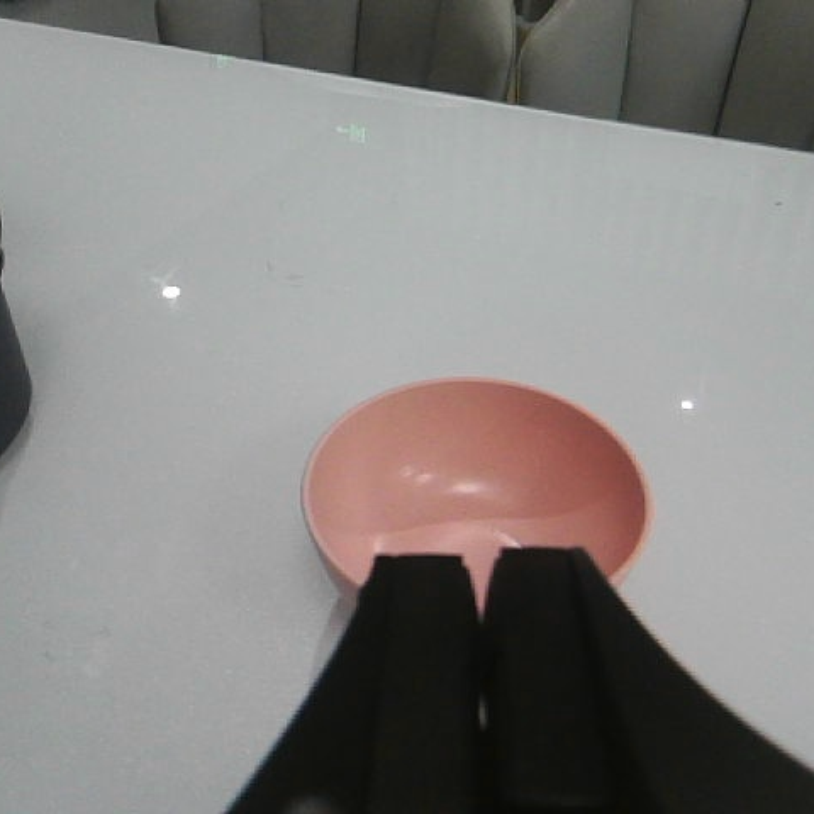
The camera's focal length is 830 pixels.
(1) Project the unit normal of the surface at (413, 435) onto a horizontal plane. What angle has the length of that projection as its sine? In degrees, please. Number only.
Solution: 66
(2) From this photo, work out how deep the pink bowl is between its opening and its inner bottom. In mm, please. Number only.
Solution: 51
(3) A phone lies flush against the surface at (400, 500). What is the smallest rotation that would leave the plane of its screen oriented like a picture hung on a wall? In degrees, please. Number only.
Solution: 46
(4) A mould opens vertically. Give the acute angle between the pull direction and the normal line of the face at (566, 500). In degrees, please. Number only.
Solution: 53
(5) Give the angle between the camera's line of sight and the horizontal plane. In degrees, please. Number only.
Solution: 39
